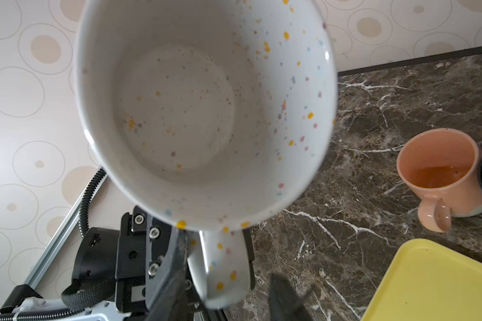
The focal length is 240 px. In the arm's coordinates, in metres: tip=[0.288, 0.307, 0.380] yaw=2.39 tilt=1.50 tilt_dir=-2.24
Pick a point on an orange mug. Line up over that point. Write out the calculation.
Orange mug: at (440, 156)
Spot straight below the gripper: (225, 287)
Error right in the picture: about 0.127 m
Error up in the picture: about 0.247 m
Picture right, in the arm's axes = (cos(yaw), sin(yaw)) = (cos(2.39), sin(2.39)) = (-0.731, 0.683)
Picture up, in the arm's axes = (-sin(yaw), cos(yaw)) = (-0.683, -0.731)
Move = error right * picture right + error up * picture up = 0.127 * (-0.731, 0.683) + 0.247 * (-0.683, -0.731) = (-0.262, -0.094) m
Goal = tip + move = (0.288, 0.307) + (-0.262, -0.094) = (0.026, 0.213) m
Length of the move = sqrt((-0.262)^2 + (-0.094)^2) = 0.278 m
Lined up before the move (within 0.02 m)? 0.278 >= 0.02, so no
